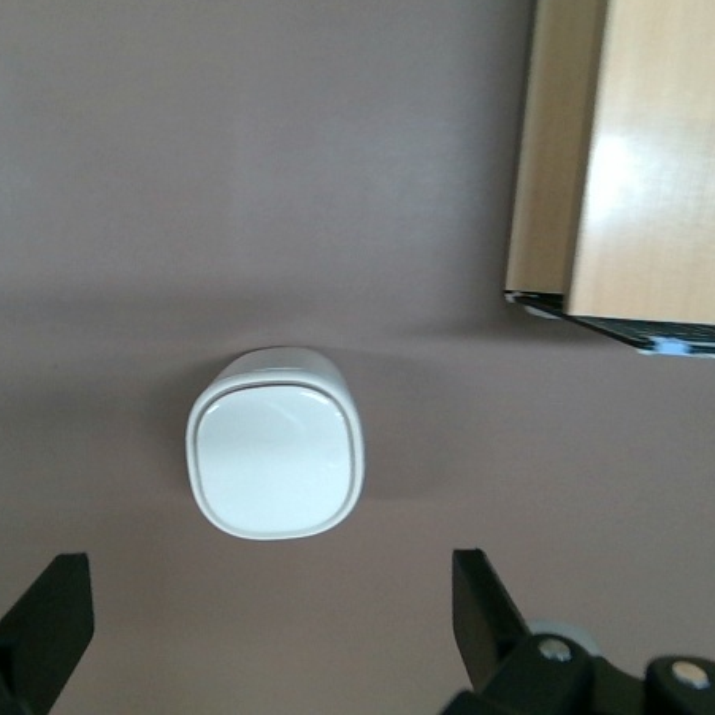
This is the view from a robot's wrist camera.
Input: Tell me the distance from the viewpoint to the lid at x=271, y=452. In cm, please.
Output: 45.7 centimetres
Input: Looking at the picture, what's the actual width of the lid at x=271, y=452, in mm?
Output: 123 millimetres
